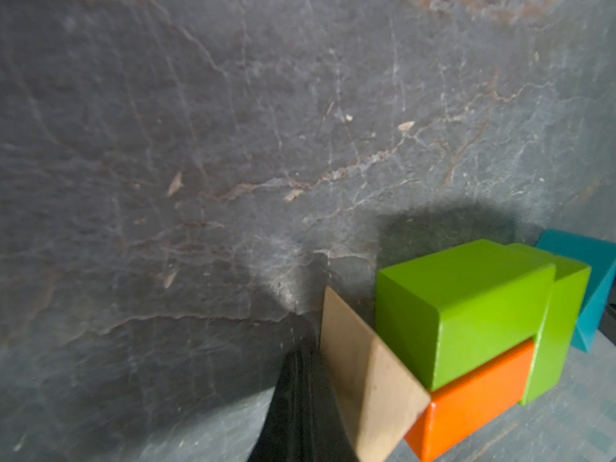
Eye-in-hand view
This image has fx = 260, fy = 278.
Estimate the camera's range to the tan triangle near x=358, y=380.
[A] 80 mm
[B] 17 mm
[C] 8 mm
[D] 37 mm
[A] 80 mm
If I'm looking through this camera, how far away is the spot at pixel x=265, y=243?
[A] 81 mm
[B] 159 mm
[A] 81 mm
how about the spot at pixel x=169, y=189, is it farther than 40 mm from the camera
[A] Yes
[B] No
[A] Yes
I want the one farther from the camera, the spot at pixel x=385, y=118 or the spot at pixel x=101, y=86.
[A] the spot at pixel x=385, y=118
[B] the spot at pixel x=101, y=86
[A] the spot at pixel x=385, y=118
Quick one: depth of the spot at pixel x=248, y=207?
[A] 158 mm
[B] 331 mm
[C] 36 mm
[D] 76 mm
[D] 76 mm
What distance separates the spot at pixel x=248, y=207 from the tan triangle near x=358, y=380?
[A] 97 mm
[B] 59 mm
[B] 59 mm
